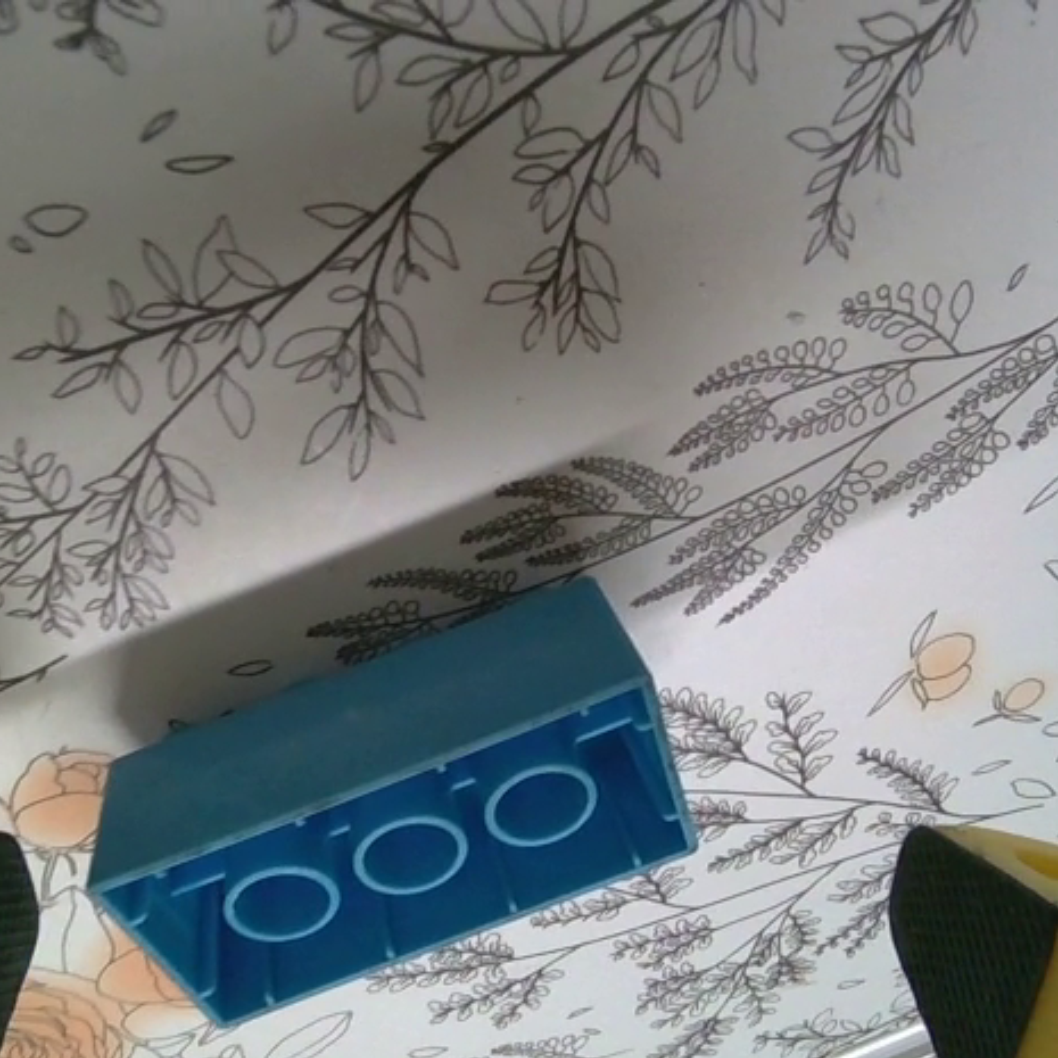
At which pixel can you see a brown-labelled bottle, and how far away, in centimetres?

Not in this picture

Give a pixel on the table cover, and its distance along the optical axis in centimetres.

(387,228), 8.6 centimeters

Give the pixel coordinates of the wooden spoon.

No wooden spoon in view

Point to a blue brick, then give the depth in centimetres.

(387,783), 9.1 centimeters

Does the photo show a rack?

No

